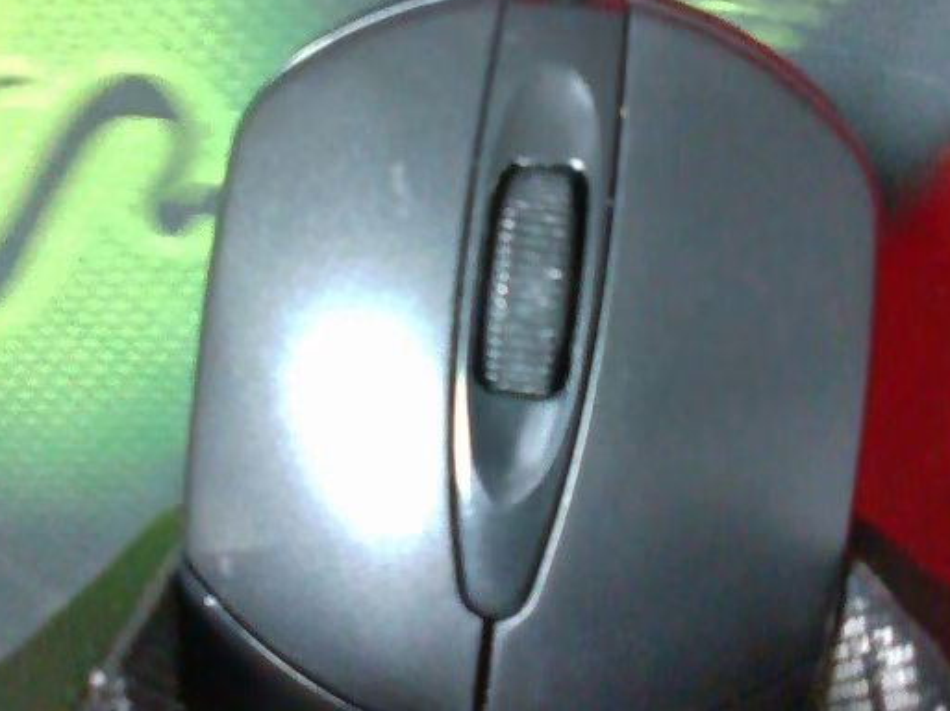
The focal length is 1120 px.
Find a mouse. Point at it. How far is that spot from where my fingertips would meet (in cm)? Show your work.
Where the fingertips would meet: pixel (479, 577), depth: about 12.0 cm
Mouse: pixel (536, 332), depth: about 9.2 cm
Ahead = object depth - fingertip depth = 9.2 - 12.0 = -2.8 cm
Right of the fingertips: about 0.4 cm
Down from the fingertips: about -2.7 cm
Distance = sqrt(ahead^2 + right^2 + down^2) = sqrt((-2.8)^2 + 0.4^2 + (-2.7)^2) = 3.9 cm
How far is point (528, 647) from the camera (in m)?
0.092
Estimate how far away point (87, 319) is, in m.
0.207
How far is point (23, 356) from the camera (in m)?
0.212
